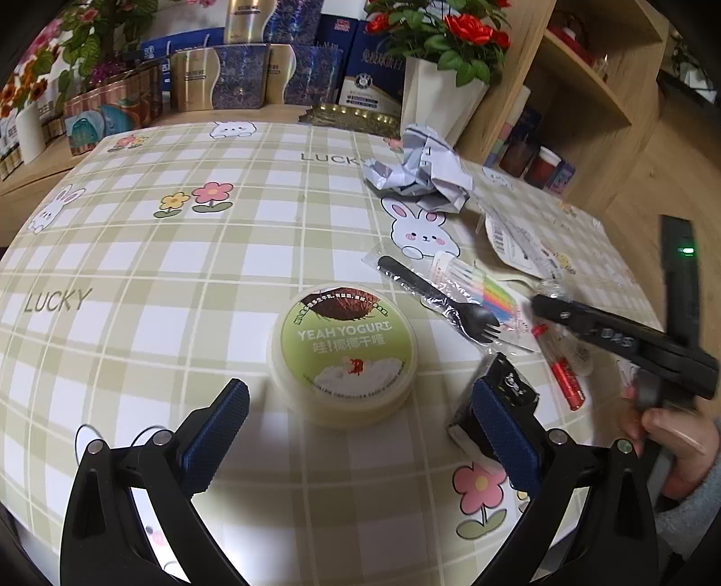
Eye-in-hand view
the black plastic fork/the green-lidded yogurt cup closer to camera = green-lidded yogurt cup
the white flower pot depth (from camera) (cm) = 39.9
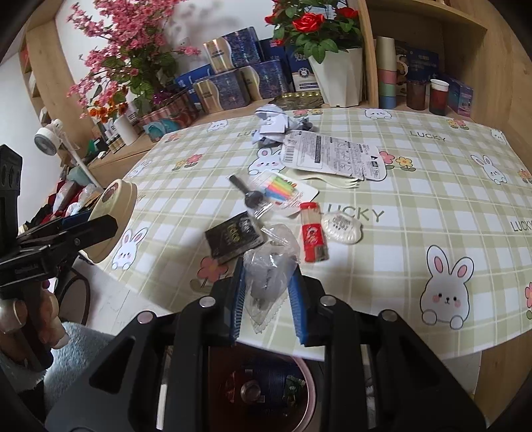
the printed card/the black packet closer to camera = black packet
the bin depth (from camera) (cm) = 24.0
